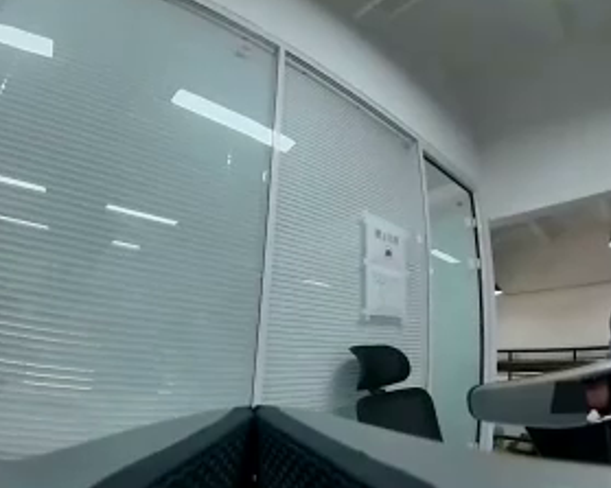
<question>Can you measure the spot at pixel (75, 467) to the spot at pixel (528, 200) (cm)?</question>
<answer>315 centimetres</answer>
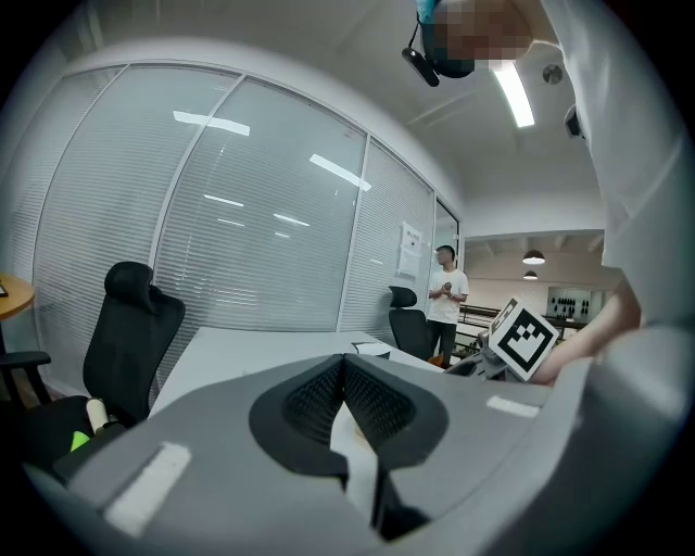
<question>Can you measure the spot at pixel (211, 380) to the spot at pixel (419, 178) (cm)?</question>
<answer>222 centimetres</answer>
